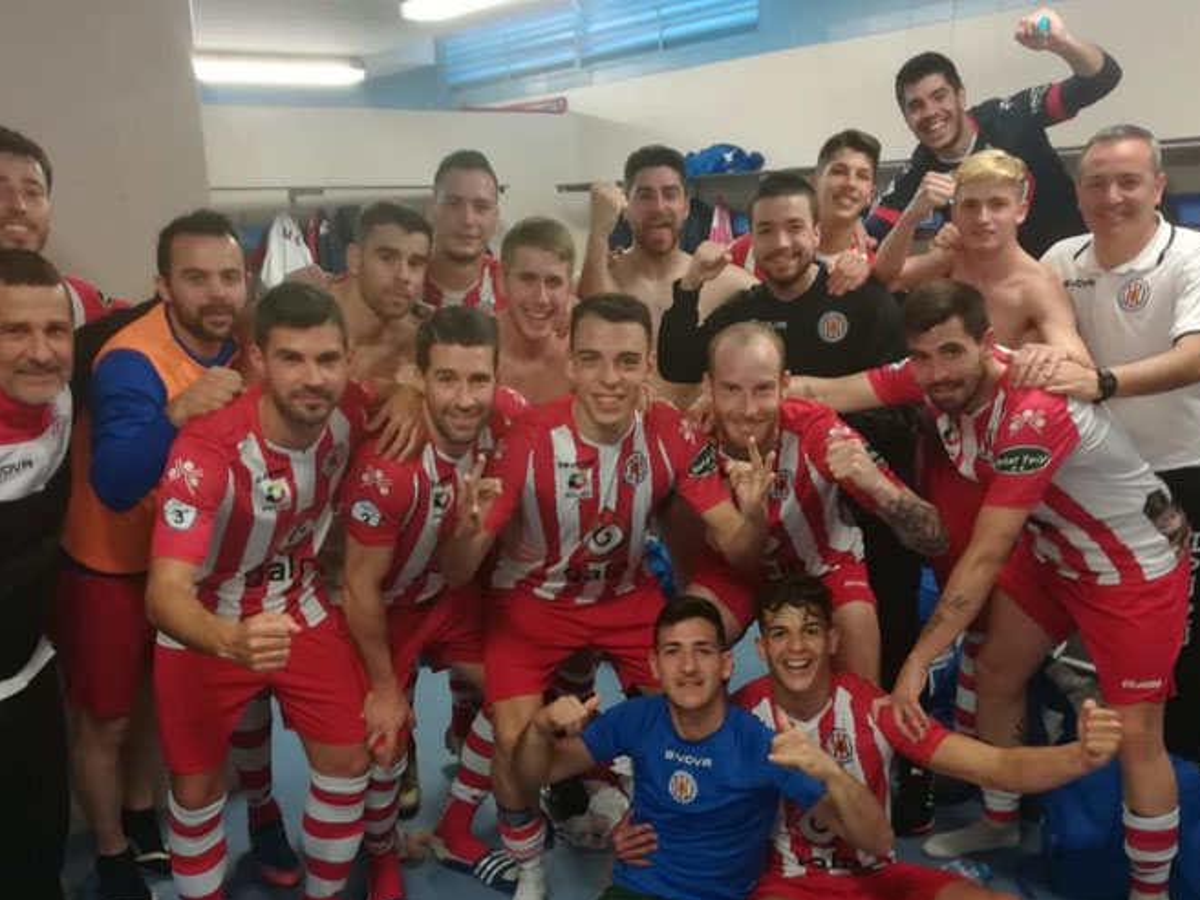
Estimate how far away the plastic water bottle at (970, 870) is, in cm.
265.0
